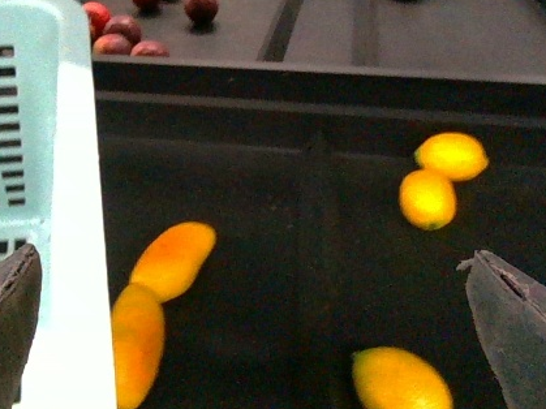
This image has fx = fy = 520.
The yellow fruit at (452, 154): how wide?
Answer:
Approximately 8.6 cm
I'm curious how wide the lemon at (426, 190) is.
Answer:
Approximately 6.7 cm
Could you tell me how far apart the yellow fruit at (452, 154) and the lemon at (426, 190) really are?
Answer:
Approximately 8.6 cm
